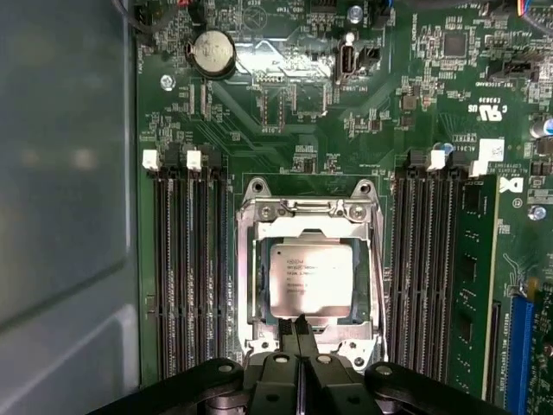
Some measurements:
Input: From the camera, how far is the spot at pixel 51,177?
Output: around 11.1 centimetres
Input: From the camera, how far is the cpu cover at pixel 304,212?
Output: around 17.3 centimetres
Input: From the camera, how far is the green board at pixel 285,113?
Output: around 17.5 centimetres
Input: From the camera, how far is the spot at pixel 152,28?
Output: around 15.7 centimetres
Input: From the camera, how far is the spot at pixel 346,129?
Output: around 17.6 centimetres
